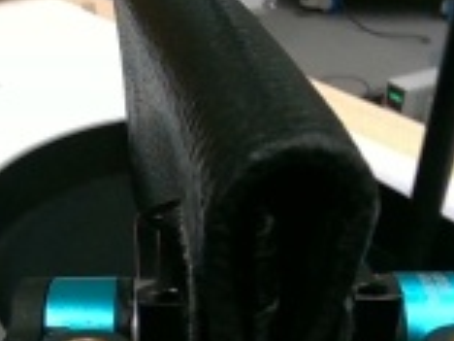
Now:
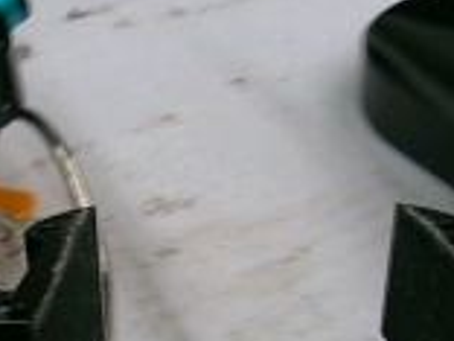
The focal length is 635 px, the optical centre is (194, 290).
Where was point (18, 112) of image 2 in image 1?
moved
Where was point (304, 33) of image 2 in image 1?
out of view
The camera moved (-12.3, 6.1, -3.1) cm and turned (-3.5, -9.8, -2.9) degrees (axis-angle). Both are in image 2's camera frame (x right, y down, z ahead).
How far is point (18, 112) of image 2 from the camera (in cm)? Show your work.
Same point in image 1: it moved, so can't triangulate
Estimated depth ≈ 16.0 cm
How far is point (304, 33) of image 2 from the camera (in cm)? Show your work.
Same point in image 1: out of view, so can't triangulate
Estimated depth ≈ 38.3 cm
